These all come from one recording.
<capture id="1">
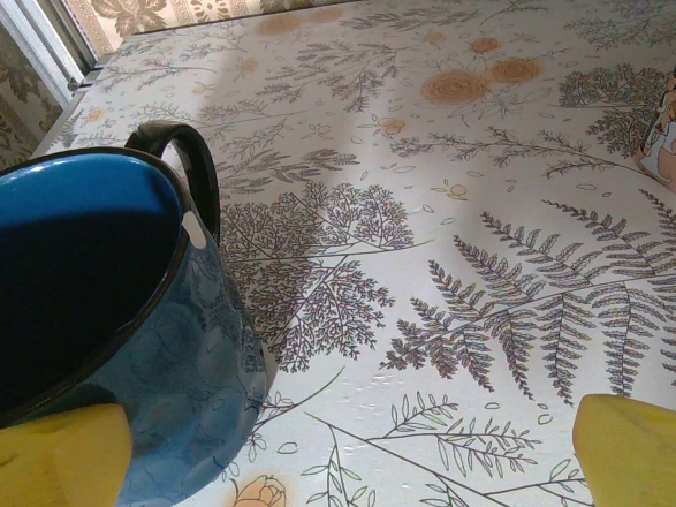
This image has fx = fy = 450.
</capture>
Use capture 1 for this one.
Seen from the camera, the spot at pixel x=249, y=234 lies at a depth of 8.9 inches.
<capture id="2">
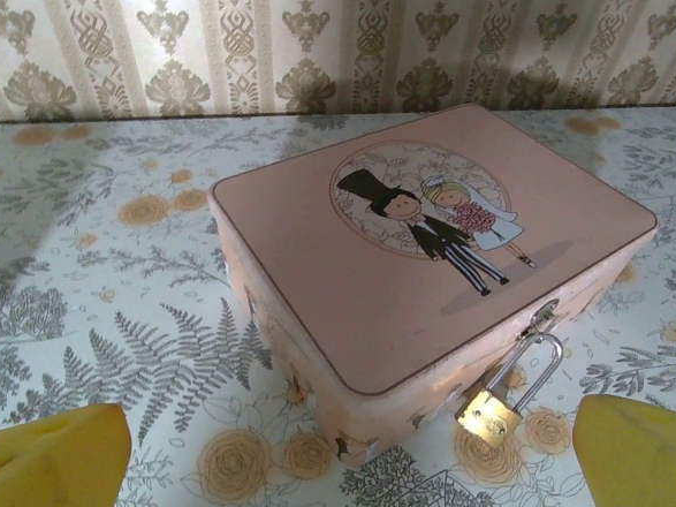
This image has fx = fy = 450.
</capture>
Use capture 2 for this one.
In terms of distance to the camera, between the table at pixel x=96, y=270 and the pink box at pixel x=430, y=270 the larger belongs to the table.
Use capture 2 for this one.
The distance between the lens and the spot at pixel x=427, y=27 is 19.2 inches.
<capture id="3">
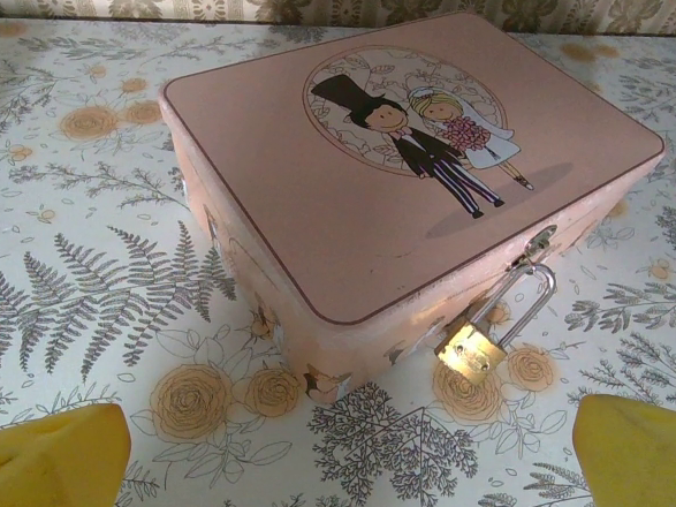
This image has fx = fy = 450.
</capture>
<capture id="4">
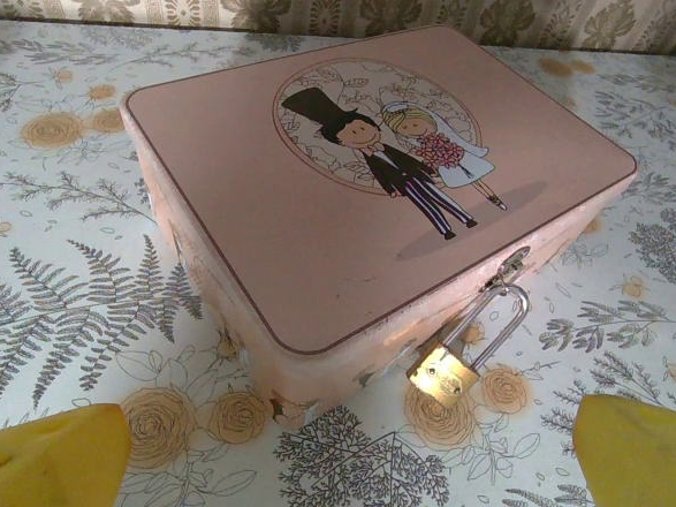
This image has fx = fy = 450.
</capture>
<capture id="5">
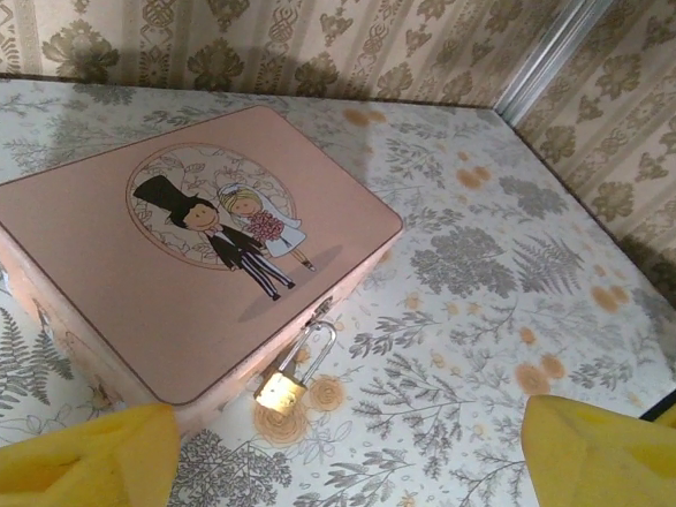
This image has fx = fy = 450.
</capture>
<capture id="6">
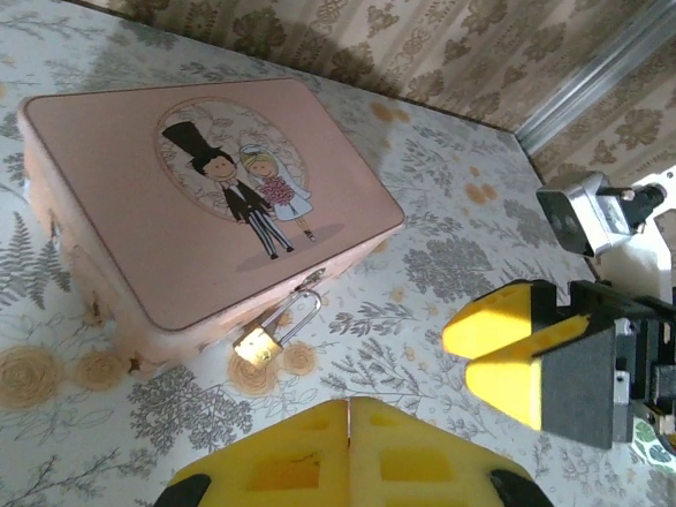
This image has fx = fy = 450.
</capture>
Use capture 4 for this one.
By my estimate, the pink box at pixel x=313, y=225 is 7.7 inches from the camera.
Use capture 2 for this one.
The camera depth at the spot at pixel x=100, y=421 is 3.4 inches.
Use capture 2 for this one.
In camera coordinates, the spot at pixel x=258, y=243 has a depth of 10.0 inches.
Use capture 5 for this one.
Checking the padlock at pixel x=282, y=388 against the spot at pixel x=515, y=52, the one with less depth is the padlock at pixel x=282, y=388.
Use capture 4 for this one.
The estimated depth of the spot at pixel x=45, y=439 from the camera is 2.9 inches.
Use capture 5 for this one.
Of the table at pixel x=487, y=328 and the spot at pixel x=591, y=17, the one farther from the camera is the spot at pixel x=591, y=17.
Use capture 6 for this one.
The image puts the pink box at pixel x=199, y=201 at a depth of 11.8 inches.
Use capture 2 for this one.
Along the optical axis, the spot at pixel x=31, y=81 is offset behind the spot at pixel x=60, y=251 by 4.4 inches.
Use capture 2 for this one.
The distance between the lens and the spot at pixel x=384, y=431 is 9.0 inches.
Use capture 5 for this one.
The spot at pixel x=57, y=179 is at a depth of 11.0 inches.
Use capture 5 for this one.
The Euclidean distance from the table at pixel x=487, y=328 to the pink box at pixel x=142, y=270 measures 13.5 inches.
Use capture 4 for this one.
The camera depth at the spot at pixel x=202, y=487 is 8.0 inches.
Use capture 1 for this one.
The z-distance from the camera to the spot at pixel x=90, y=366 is 3.5 inches.
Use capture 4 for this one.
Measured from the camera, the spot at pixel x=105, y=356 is 9.1 inches away.
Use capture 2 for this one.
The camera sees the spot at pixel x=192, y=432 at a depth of 10.3 inches.
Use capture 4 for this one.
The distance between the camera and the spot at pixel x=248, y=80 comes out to 10.0 inches.
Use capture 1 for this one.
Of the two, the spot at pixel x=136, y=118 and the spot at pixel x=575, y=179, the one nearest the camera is the spot at pixel x=575, y=179.
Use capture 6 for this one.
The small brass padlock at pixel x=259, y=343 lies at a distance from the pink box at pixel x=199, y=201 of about 4.5 inches.
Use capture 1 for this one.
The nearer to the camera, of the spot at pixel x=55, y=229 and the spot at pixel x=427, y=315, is the spot at pixel x=55, y=229.
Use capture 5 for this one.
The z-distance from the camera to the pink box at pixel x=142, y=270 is 10.4 inches.
